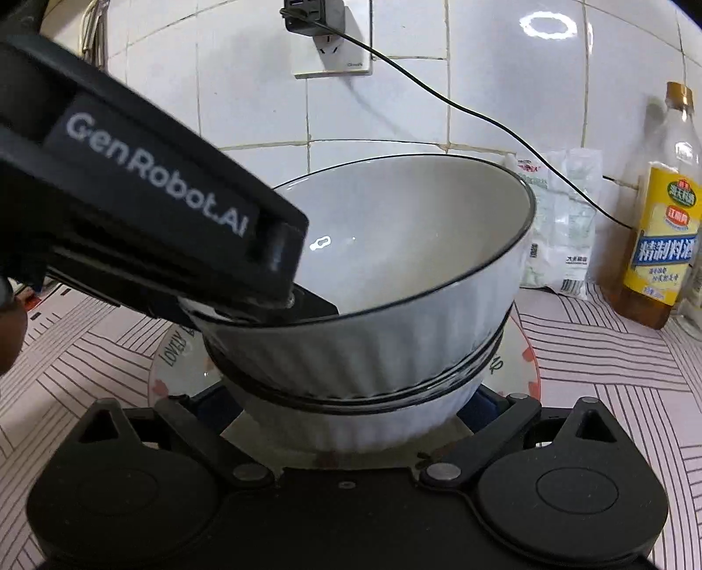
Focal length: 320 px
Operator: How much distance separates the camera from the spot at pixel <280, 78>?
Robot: 11.6 inches
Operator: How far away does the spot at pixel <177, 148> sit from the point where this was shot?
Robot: 1.6 inches
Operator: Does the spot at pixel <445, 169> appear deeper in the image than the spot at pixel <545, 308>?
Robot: no
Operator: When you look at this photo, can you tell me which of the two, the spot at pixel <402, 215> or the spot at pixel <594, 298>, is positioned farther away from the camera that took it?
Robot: the spot at pixel <594, 298>
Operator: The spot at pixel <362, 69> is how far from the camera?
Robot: 10.5 inches
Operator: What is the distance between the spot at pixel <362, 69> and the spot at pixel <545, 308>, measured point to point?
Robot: 11.6 inches
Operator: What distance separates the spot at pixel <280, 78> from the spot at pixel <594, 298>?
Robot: 16.6 inches
